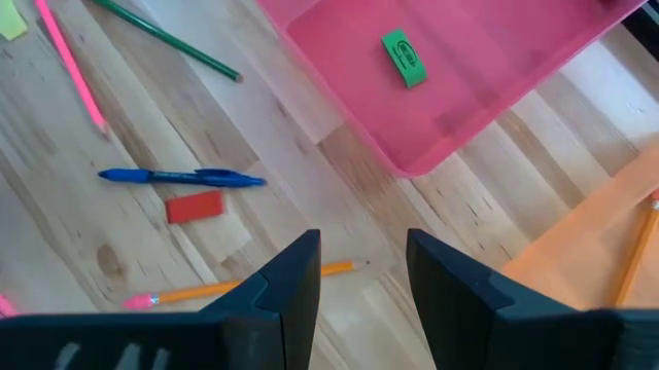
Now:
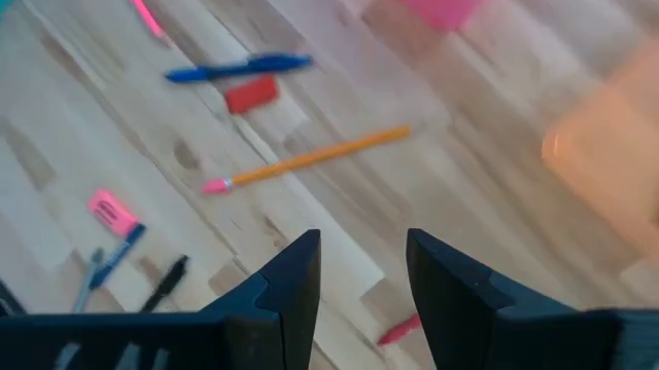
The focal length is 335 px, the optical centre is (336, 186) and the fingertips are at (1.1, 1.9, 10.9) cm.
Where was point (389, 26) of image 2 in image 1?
[345, 159]
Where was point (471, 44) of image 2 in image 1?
[419, 191]
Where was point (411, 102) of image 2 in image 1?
[356, 236]
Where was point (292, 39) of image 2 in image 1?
[247, 158]
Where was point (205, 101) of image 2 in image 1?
[142, 206]
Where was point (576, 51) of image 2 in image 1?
[510, 213]
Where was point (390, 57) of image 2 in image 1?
[343, 190]
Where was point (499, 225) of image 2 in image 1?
out of view
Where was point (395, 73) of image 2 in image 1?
[345, 206]
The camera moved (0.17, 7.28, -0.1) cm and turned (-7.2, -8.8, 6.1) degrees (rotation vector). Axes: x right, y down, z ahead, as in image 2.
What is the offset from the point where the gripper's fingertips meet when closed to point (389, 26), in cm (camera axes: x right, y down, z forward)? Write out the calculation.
In image 1: (345, 159)
Lens distortion: small
Corrected for the turn = (345, 159) rotated by (7.2, 8.8, -6.1) degrees = (392, 112)
Parallax in y = 112 − 26 = 86 px
Pixels from centre = 112 − 186 = -74 px
Depth = (focal length × move down − pixels from centre × move ahead) ÷ parallax = (335 × 7.28 − (-74) × (-0.1)) ÷ 86 = (2438.8 − 7.4) ÷ 86 = 2431.4 ÷ 86 = 28.3 cm
Right of the camera ≈ 4.5 cm
Down from the camera ≈ -13.7 cm
From the fingertips = (right, down, depth) − fingertips = (4.5, -13.7, 28.3) − (1.1, 1.9, 10.9) = (3.4, -15.6, 17.4) cm
If I closed now, would that point be between the fingertips? no
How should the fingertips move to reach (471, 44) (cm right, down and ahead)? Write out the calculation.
In image 1: (419, 191)
Lens distortion: small
Corrected for the turn = (419, 191) rotated by (7.2, 8.8, -6.1) degrees = (475, 136)
Parallax in y = 136 − 44 = 92 px
Pixels from centre = 136 − 186 = -50 px
Depth = (focal length × move down − pixels from centre × move ahead) ÷ parallax = (335 × 7.28 − (-50) × (-0.1)) ÷ 92 = (2438.8 − 5) ÷ 92 = 2433.8 ÷ 92 = 26.5 cm
Right of the camera = (x − centre x) × depth ÷ focal length = (471 − 336) × 26.5 ÷ 335 = 10.7 cm
Down from the camera = (y − centre y) × depth ÷ focal length = (44 − 186) × 26.5 ÷ 335 = -11.2 cm
From the fingertips = (right, down, depth) − fingertips = (10.7, -11.2, 26.5) − (1.1, 1.9, 10.9) = (9.6, -13.1, 15.6) cm
If I closed now, would that point be between the fingertips? no
